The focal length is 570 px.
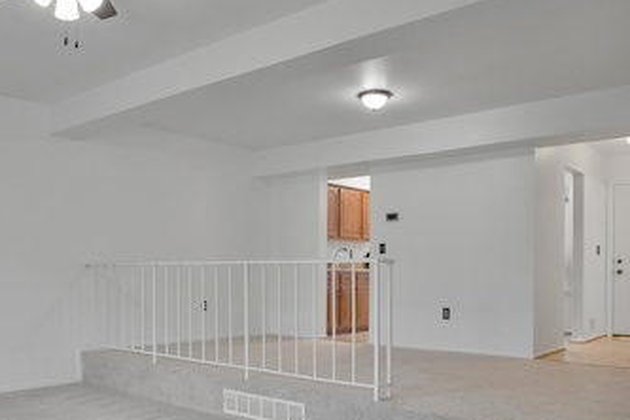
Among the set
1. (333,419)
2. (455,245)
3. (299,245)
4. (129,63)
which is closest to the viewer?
(333,419)

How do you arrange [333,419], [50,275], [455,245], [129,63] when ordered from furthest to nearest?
[455,245]
[50,275]
[129,63]
[333,419]

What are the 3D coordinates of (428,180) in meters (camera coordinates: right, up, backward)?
(1.12, 0.27, -6.15)

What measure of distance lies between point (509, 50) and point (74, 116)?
3.37 metres

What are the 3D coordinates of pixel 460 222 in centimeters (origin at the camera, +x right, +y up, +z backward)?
(140, -15, -590)

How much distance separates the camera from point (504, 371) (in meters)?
4.48

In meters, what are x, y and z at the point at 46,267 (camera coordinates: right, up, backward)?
(-2.43, -0.52, -4.84)

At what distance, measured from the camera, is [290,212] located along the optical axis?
23.3 ft

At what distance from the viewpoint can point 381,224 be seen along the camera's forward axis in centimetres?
639

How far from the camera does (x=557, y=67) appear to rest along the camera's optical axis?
4.31 m

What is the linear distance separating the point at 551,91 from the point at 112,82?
343 centimetres

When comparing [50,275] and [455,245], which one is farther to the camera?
[455,245]

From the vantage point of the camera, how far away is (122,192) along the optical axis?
18.2 ft

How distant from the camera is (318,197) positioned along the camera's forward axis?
6866mm

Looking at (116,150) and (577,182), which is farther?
(577,182)

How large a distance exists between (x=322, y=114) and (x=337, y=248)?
3021 mm

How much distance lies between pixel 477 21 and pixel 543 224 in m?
3.17

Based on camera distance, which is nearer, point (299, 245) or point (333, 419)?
point (333, 419)

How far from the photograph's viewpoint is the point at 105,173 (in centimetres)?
542

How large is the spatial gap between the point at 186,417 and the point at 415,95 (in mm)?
3095

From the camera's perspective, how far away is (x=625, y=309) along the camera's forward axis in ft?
25.6

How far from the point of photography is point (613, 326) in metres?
7.81

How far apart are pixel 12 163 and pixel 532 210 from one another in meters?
4.66
